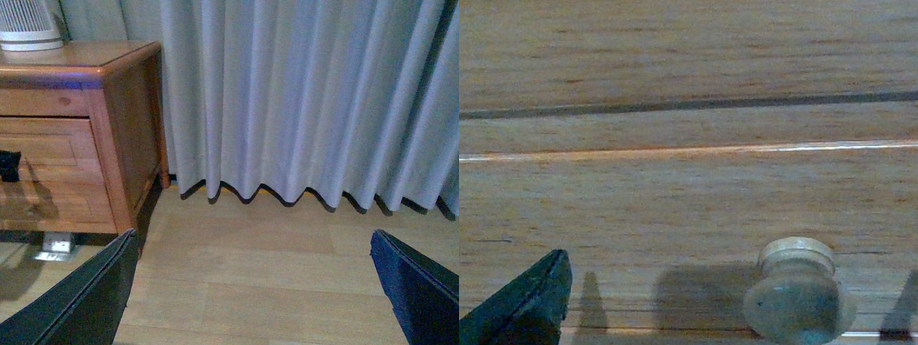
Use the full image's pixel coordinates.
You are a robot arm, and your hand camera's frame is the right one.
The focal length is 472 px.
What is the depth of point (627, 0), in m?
0.078
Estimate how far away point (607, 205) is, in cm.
11.1
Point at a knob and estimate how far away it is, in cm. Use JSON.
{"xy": [798, 298], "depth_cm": 10.7}
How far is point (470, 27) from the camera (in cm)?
8.4
